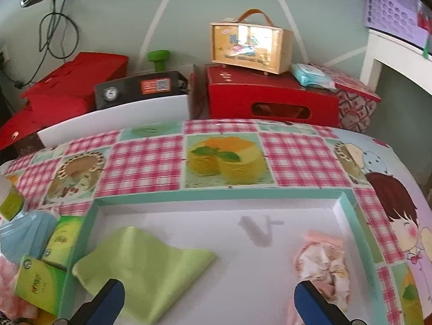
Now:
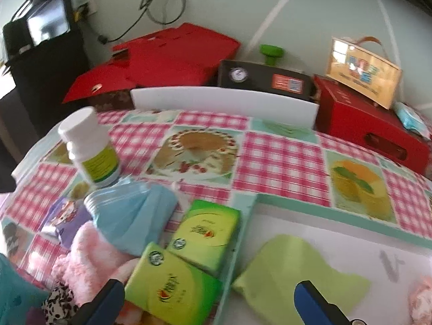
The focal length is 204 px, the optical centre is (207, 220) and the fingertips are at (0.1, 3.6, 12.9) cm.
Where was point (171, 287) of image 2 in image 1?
[37, 282]
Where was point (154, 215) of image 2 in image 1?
[35, 236]
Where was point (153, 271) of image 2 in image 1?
[26, 273]
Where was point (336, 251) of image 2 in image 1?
[179, 229]
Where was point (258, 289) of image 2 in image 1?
[92, 275]
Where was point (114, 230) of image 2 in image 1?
[10, 252]
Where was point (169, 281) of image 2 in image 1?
[35, 278]
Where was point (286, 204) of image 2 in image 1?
[128, 200]
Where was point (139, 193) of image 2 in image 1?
[30, 222]
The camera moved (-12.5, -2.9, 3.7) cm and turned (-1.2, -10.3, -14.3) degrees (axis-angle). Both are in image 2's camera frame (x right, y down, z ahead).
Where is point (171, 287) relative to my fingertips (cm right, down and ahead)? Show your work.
In image 1: (37, 282)
Lens distortion: too large to triangulate
Depth by eye ≈ 13.5 cm
Right of the camera ≈ -2.5 cm
Down from the camera ≈ 4.6 cm
Offset = (right, down, depth) − fingertips = (-2.5, 4.6, 13.5) − (0.1, 3.6, 12.9) = (-2.6, 1.0, 0.6) cm
Between the fingers? maybe
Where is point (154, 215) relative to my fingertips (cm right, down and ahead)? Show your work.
In image 1: (35, 236)
Lens distortion: too large to triangulate
Depth by eye ≈ 18.3 cm
Right of the camera ≈ -4.9 cm
Down from the camera ≈ -0.5 cm
Offset = (right, down, depth) − fingertips = (-4.9, -0.5, 18.3) − (0.1, 3.6, 12.9) = (-5.0, -4.1, 5.4) cm
Between the fingers? no
